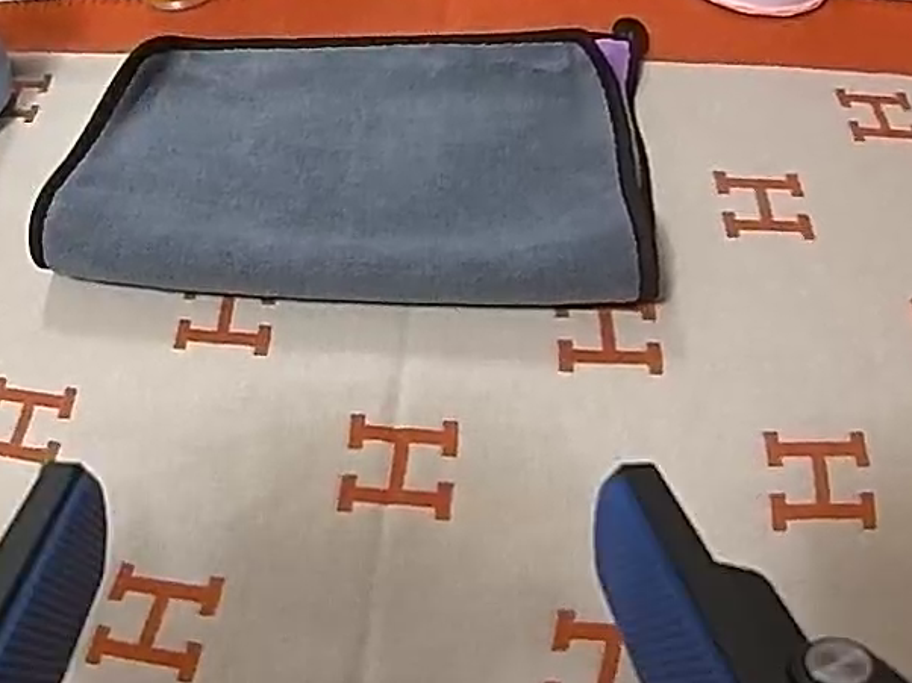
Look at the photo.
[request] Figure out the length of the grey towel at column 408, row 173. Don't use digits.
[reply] Thirty centimetres
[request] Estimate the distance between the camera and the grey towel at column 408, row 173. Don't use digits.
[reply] Forty-six centimetres
